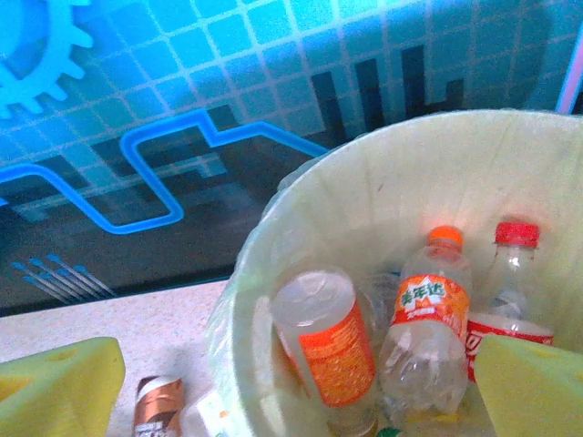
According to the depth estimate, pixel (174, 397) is 0.454 meters from the camera.
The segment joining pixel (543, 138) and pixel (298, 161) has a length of 0.251 meters.
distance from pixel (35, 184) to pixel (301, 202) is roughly 0.388 meters
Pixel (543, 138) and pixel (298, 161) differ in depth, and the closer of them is pixel (543, 138).
